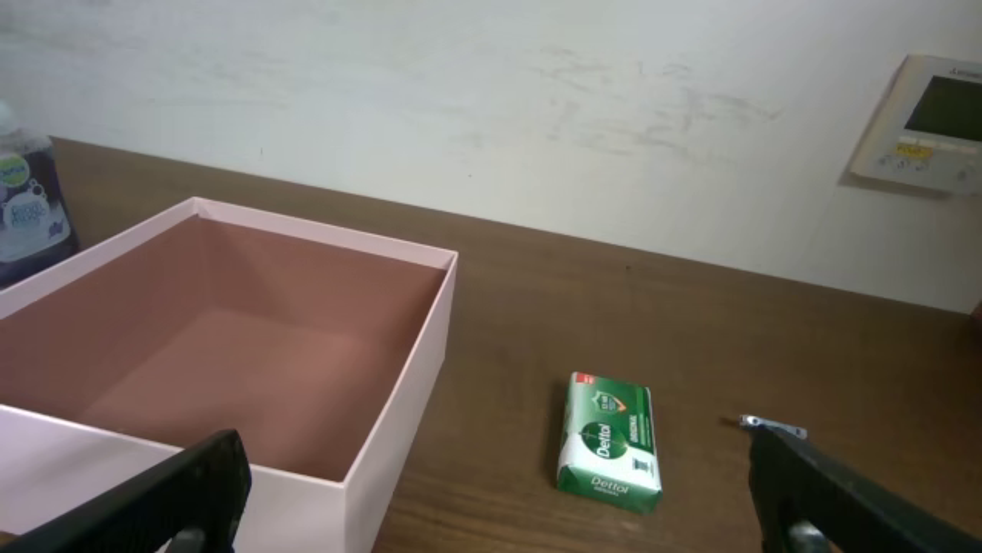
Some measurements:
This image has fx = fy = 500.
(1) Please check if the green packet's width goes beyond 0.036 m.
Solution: Yep
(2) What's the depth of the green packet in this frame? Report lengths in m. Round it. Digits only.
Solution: 0.29
